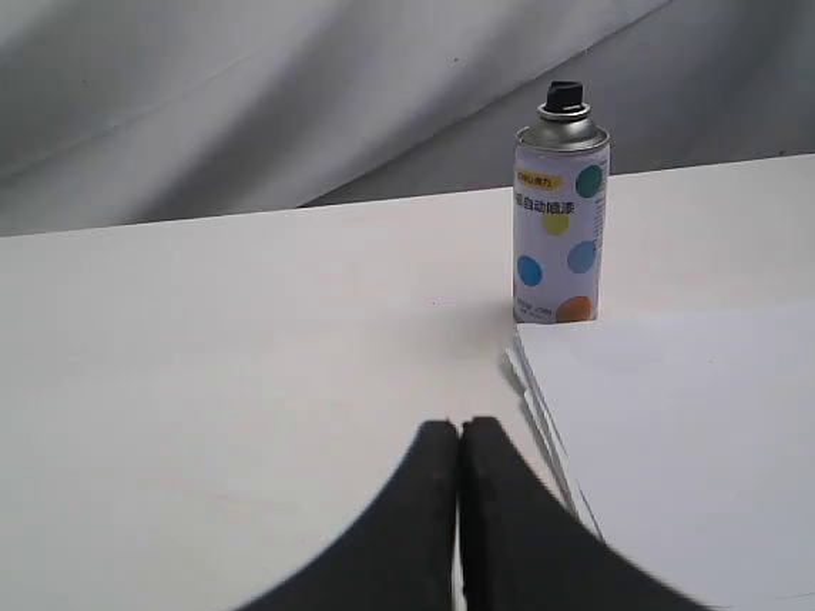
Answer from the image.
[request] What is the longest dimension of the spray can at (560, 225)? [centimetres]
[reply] 15 cm
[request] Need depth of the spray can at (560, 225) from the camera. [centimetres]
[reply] 44 cm
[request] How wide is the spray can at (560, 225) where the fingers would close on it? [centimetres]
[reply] 6 cm
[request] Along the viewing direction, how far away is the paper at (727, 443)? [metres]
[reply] 0.37 m
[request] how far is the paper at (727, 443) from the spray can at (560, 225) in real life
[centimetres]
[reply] 16 cm
